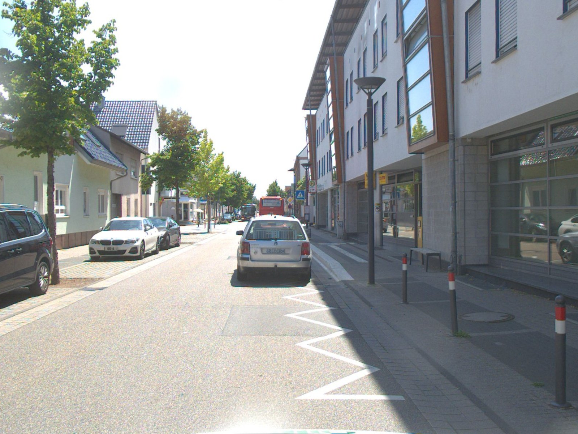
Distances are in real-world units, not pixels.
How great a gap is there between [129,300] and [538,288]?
7.24 meters

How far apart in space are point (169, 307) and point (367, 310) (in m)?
3.28

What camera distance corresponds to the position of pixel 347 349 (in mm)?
6865

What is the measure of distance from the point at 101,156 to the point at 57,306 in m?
21.8

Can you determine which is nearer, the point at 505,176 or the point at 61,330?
the point at 61,330

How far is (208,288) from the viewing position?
1209 centimetres

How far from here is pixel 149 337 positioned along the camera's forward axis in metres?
7.32

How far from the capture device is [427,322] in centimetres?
845

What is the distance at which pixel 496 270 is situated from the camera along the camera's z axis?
12.4 meters

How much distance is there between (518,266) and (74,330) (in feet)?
29.1

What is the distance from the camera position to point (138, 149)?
40073 mm

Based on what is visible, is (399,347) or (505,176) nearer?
(399,347)

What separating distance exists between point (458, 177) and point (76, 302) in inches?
346

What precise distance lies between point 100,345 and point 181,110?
87.4 feet

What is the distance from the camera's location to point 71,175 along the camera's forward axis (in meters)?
27.3

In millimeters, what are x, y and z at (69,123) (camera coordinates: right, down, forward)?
(-5477, -2211, 14460)

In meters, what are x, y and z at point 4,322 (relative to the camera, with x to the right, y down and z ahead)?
(-4.33, 1.53, 8.83)

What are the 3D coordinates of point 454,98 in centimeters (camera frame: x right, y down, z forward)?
(387, -265, 1373)

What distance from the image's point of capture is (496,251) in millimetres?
13567

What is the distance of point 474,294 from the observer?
34.7 feet

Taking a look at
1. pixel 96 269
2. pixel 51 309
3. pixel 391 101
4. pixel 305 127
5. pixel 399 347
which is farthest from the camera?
pixel 305 127

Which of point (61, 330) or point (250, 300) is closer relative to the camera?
point (61, 330)

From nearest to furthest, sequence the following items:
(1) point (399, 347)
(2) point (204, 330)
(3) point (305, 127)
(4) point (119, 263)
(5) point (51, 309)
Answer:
1. (1) point (399, 347)
2. (2) point (204, 330)
3. (5) point (51, 309)
4. (4) point (119, 263)
5. (3) point (305, 127)
